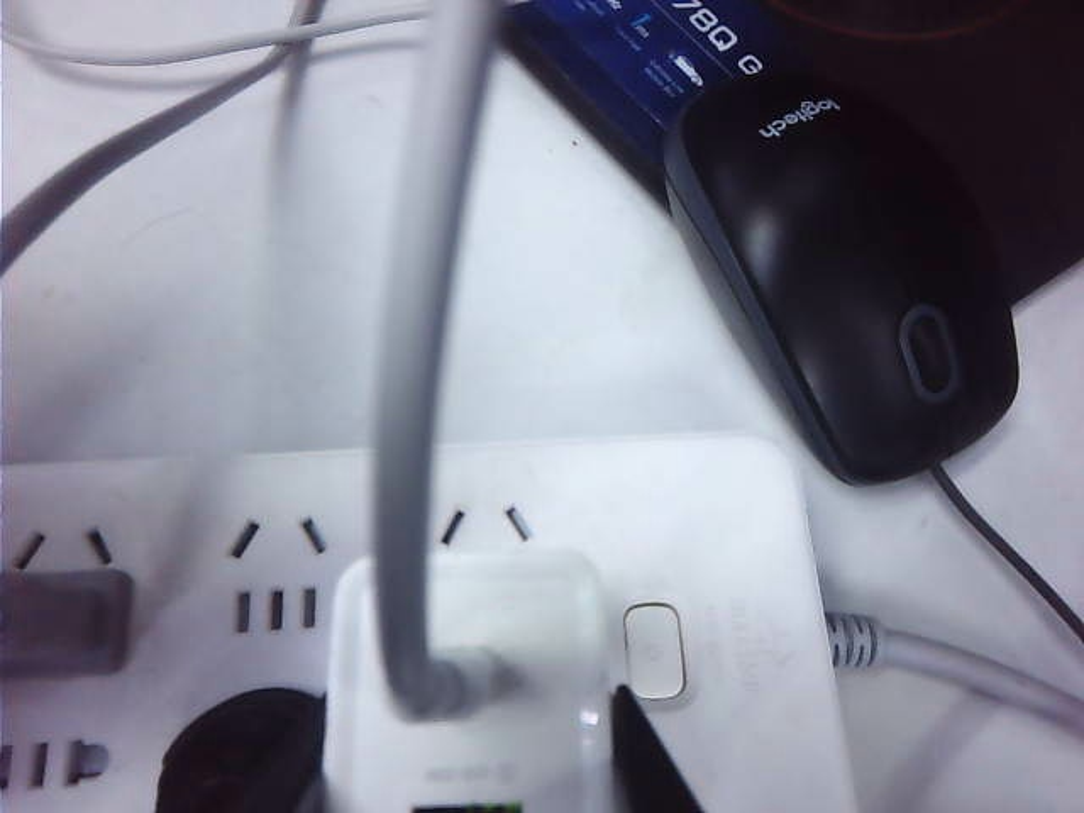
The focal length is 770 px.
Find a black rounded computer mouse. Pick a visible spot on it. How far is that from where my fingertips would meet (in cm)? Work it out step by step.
Where the fingertips would meet: pixel (479, 703), depth ≈ 9.6 cm
Black rounded computer mouse: pixel (849, 241), depth ≈ 17.3 cm
Ahead = object depth − fingertip depth = 17.3 − 9.6 = 7.7 cm
Right of the fingertips ≈ 7.5 cm
Down from the fingertips ≈ -7.4 cm
Distance = √(ahead² + right² + down²) = √(7.7² + 7.5² + (-7.4)²) = 13.0 cm
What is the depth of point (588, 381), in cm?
20.6
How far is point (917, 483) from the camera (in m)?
0.202
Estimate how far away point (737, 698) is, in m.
0.154
